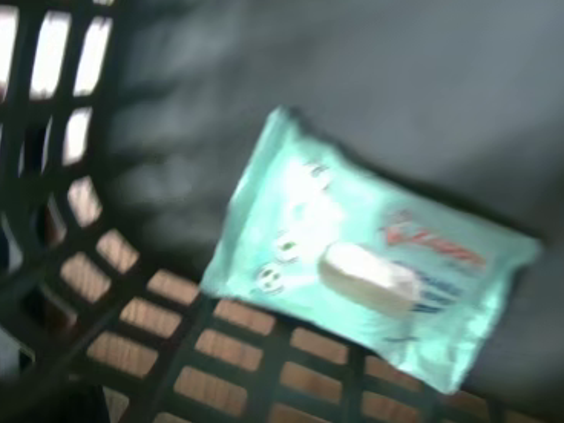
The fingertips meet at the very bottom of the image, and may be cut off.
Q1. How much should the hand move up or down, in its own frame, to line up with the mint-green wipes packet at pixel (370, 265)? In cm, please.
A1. Down by 3.1 cm.

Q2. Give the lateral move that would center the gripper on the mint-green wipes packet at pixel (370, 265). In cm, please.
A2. Right by 1.2 cm.

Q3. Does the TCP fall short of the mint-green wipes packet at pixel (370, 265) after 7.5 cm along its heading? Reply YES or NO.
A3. YES.

